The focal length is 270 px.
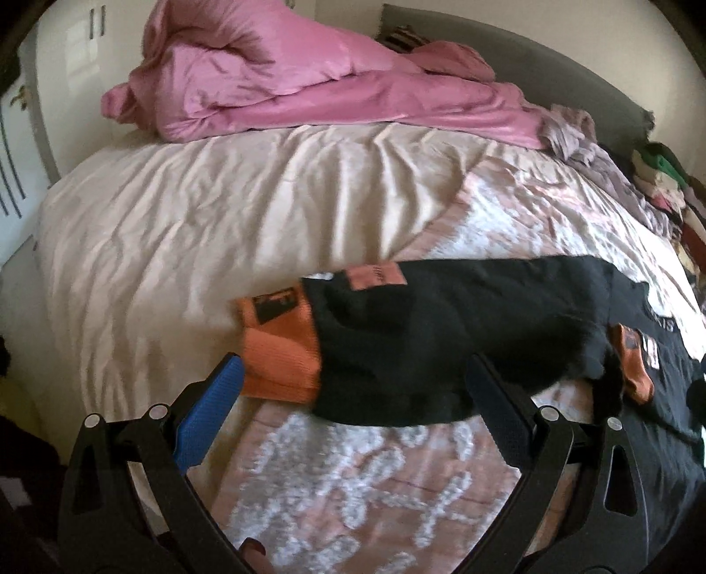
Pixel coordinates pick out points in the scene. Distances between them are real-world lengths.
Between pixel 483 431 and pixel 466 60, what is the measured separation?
5.722 feet

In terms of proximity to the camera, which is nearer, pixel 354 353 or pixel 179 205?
pixel 354 353

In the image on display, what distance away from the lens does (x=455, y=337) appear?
0.173 meters

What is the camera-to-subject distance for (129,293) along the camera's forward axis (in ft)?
0.605

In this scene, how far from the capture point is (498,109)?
2.019 ft

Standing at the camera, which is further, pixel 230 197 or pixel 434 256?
pixel 230 197

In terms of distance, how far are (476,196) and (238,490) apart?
387mm

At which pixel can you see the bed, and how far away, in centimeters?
(177, 229), 24.6 centimeters

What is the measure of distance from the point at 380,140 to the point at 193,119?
0.377 meters

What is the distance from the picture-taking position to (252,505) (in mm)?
101

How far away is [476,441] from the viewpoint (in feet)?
0.437

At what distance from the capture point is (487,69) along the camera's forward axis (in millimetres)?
1064

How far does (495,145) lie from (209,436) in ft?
2.505

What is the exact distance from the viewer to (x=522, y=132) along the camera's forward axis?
2.051ft

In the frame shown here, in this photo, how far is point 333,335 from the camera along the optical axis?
0.537 feet

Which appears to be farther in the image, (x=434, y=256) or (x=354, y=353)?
(x=434, y=256)

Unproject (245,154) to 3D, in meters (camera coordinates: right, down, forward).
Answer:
(-0.171, -0.205, 0.379)

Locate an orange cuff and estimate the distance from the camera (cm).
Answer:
(278,353), 14.3 cm

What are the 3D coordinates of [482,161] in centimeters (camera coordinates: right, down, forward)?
(25.0, -23.1, 44.5)
